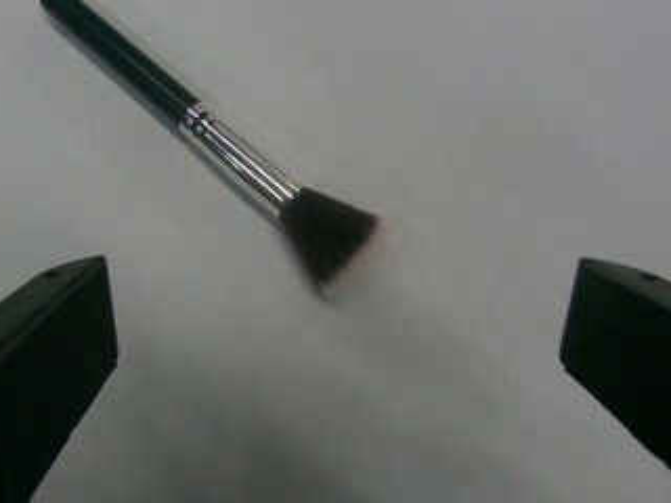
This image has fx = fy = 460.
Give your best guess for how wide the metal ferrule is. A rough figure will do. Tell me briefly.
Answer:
Probably around 1 centimeter.
